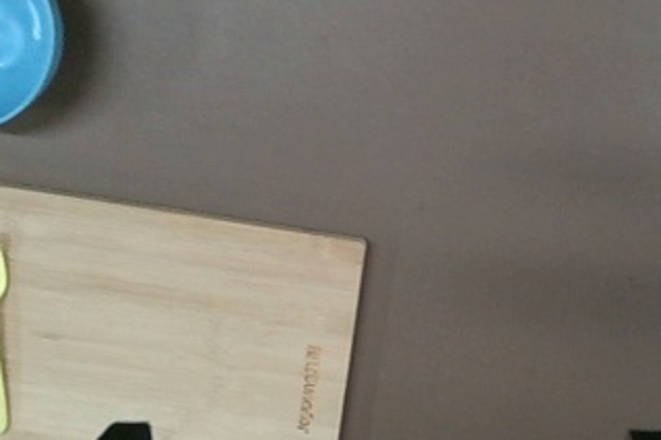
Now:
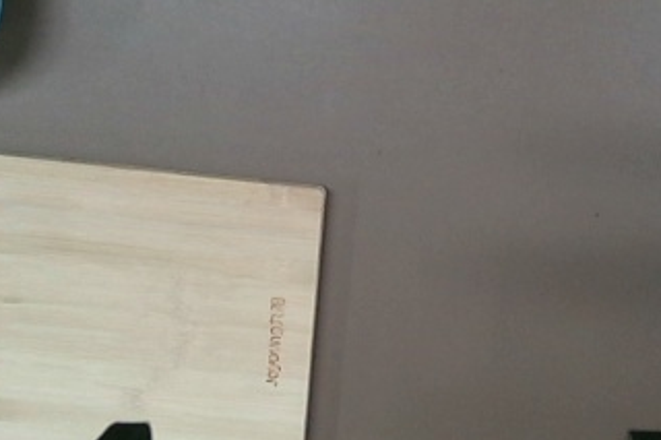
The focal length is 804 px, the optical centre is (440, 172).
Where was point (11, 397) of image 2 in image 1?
[44, 432]
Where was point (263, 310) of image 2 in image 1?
[298, 358]
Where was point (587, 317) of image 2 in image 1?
[617, 378]
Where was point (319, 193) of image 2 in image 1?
[360, 245]
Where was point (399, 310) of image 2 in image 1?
[432, 364]
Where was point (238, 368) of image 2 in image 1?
[270, 414]
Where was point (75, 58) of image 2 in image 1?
[128, 102]
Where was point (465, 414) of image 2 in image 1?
out of view
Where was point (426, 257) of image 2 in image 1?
[461, 312]
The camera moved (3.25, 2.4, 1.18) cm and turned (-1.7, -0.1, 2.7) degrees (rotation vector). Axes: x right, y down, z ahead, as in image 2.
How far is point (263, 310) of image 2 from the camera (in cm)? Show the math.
In image 1: (298, 358)
Lens distortion: small
With the camera's turn undone = (298, 358) rotated by (1.7, 0.1, -2.7) degrees = (309, 339)
Shift in x = 309 − 263 = 46 px
Pixels from centre = 309 − 440 = -131 px
Depth = (focal length × move right − pixels from centre × move ahead) / shift = (804 × 3.25 − (-131) × 1.18) / 46 = (2613 − (-154.58)) / 46 = 2767.58 / 46 = 60.2 cm
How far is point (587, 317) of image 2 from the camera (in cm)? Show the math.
In image 1: (617, 378)
Lens distortion: small
With the camera's turn undone = (617, 378) rotated by (1.7, 0.1, -2.7) degrees = (626, 344)
Shift in x = 626 − 587 = 39 px
Pixels from centre = 626 − 440 = 186 px
Depth = (focal length × move right − pixels from centre × move ahead) / shift = (804 × 3.25 − 186 × 1.18) / 39 = (2613 − 219.48) / 39 = 2393.52 / 39 = 61.4 cm
